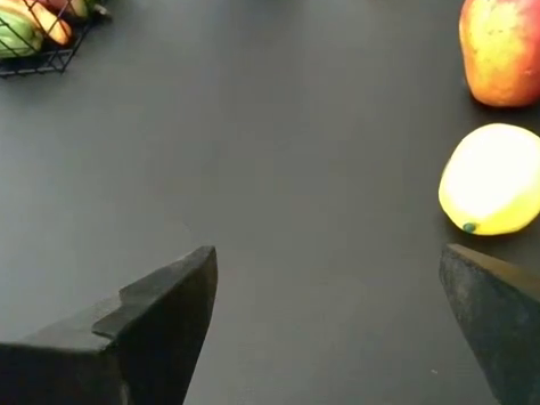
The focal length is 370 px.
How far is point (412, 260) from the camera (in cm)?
21.8
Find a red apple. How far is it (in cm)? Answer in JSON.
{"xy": [530, 46], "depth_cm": 20.9}
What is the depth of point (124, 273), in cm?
24.9
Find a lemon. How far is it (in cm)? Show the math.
Pixel: (497, 180)
Edges: (471, 233), (523, 128)
Span in pixels = sqrt((523 - 471)**2 + (233 - 128)**2) = 117 px
Physical span ~ 6.4 cm
Depth = focal length * physical span / span in pixels = 370 * 6.4 / 117 = 20.2 cm
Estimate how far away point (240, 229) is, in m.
0.251
